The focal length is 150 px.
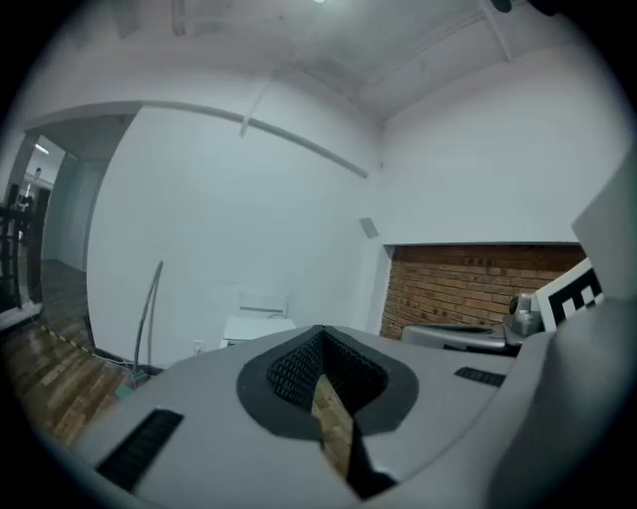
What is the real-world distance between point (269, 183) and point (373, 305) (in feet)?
4.538

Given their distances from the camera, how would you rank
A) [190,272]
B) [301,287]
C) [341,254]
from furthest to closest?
[341,254]
[301,287]
[190,272]

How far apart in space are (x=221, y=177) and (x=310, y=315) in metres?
1.232

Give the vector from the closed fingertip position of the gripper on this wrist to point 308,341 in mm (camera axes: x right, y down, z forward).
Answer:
(-15, 1, -25)

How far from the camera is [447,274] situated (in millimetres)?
949

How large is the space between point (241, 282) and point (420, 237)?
1.384m

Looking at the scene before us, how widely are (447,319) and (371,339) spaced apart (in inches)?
50.76

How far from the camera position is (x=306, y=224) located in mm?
1150

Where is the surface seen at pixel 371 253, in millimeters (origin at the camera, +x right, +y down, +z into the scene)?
(502, -5, 1416)

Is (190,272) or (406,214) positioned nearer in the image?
(190,272)

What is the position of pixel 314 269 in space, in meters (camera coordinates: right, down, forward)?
(-0.048, 0.132, 1.192)

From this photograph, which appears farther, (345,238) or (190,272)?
(345,238)

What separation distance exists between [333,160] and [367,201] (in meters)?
0.509

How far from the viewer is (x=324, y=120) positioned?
3.750ft

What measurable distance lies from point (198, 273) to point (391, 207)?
1671 millimetres

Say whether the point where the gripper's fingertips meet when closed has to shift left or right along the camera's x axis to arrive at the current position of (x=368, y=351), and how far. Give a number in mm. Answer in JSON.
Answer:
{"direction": "right", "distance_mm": 18}

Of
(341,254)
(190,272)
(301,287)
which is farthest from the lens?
(341,254)

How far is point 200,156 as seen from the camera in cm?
76.6

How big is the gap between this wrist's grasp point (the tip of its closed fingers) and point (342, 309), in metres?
1.331

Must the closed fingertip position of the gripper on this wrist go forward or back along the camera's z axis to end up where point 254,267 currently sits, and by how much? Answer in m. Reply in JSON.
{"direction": "forward", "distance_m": 0.871}

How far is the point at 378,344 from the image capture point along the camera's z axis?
0.251ft

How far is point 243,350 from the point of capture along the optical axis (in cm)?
6.9

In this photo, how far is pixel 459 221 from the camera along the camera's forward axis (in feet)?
2.708

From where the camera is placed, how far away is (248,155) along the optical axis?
0.921 m

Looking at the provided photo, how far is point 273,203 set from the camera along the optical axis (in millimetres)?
1027

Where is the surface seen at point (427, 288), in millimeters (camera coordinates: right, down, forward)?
(881, 291, 1066)

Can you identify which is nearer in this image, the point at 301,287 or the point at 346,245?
the point at 301,287
